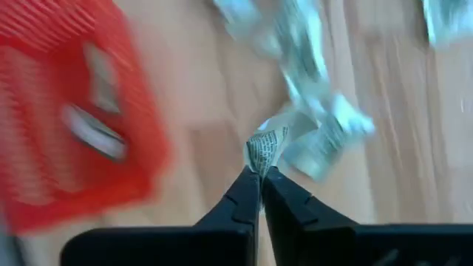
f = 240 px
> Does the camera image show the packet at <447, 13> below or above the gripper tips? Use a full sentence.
The packet at <447, 13> appears above the gripper tips in the camera image.
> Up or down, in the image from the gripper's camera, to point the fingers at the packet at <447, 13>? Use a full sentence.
For pointing at the packet at <447, 13>, the required shift in the wrist image is up.
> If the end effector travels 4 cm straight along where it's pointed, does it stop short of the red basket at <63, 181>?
yes
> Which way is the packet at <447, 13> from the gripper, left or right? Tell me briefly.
The packet at <447, 13> is positioned to the gripper's right.
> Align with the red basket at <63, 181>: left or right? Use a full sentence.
Relative to the gripper, the red basket at <63, 181> is on the left.
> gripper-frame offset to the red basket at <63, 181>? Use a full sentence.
Move the gripper 15.5 cm to the left, 4.8 cm down and 7.1 cm forward.
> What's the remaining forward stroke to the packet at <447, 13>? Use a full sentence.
The gripper's remaining advance to be level with the packet at <447, 13> is 7.9 cm.
